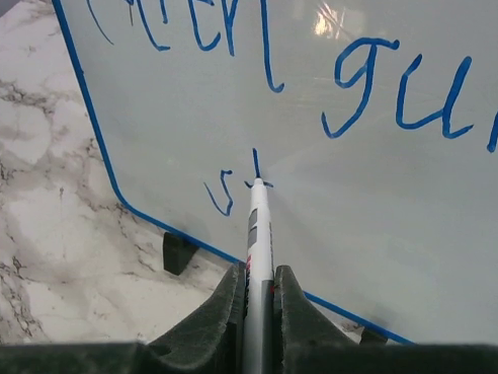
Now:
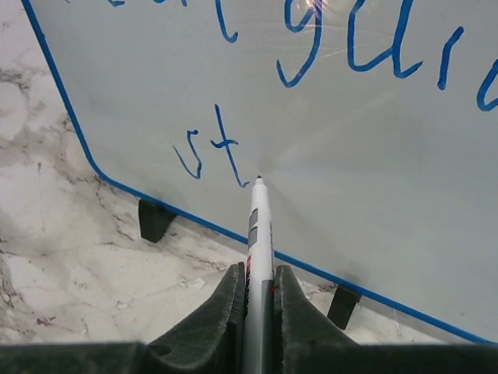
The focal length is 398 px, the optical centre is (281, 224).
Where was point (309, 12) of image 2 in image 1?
[360, 71]
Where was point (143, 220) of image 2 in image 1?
[166, 252]
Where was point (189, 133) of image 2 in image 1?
[223, 172]
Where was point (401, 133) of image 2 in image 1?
[444, 189]
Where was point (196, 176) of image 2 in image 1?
[225, 214]
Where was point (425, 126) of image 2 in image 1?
[470, 184]
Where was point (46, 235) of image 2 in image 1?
[66, 262]
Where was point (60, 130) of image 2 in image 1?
[83, 156]
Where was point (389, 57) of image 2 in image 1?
[439, 118]
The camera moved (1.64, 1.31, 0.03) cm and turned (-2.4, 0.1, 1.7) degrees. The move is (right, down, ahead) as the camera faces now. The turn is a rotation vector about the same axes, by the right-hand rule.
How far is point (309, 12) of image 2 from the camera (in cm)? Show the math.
Same point in image 1: (360, 71)
Lens distortion: small
Corrected for the turn = (360, 71) rotated by (2.4, -0.1, -1.7) degrees = (356, 49)
Disparity in x = 356 - 309 = 47 px
Pixels from centre = 356 - 281 = 75 px
Depth = (focal length * move right - pixels from centre * move ahead) / disparity = (398 * 1.64 - 75 * 0.03) / 47 = (652.72 - 2.25) / 47 = 650.47 / 47 = 13.8 cm
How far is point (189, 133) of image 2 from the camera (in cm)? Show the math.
Same point in image 1: (223, 172)
Lens distortion: small
Corrected for the turn = (223, 172) rotated by (2.4, -0.1, -1.7) degrees = (220, 157)
Disparity in x = 220 - 189 = 31 px
Pixels from centre = 220 - 281 = -61 px
Depth = (focal length * move right - pixels from centre * move ahead) / disparity = (398 * 1.64 - (-61) * 0.03) / 31 = (652.72 - (-1.83)) / 31 = 654.55 / 31 = 21.1 cm
